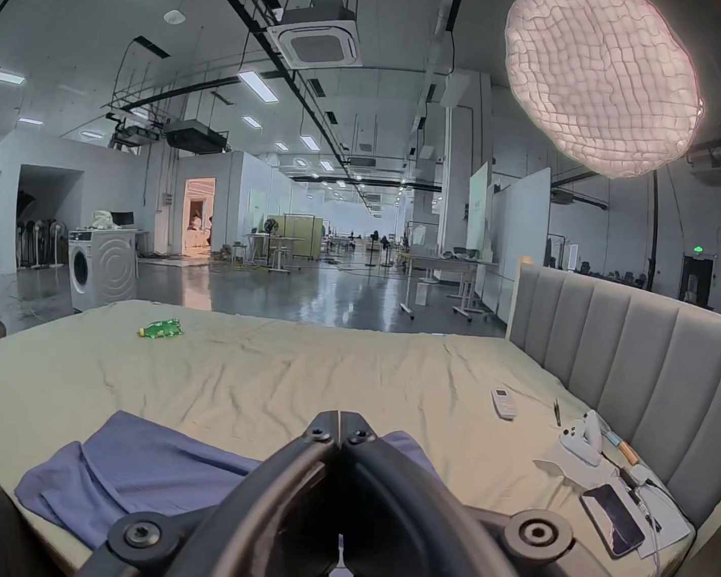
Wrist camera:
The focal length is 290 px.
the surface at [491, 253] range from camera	3.67 m
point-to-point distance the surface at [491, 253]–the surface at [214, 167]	6.98 m
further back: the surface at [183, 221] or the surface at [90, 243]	the surface at [183, 221]
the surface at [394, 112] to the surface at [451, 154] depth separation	1.40 m
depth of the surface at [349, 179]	7.48 m
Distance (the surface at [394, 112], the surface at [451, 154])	2.65 m
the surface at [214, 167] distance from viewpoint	6.64 m
